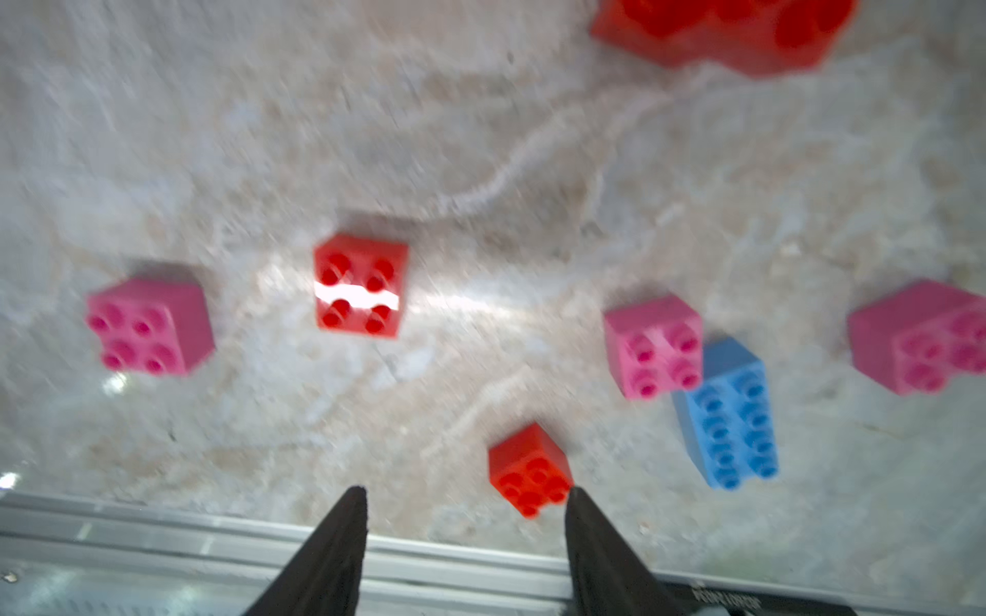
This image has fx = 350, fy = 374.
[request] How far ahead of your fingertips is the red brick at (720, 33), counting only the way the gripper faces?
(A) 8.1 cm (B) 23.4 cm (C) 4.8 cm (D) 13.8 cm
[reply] C
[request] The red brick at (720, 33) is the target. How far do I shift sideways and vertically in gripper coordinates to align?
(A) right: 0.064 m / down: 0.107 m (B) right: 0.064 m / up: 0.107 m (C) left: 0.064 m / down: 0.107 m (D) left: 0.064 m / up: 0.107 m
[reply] B
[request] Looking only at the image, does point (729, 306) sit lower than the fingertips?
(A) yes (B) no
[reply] B
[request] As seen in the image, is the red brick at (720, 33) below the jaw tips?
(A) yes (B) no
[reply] B
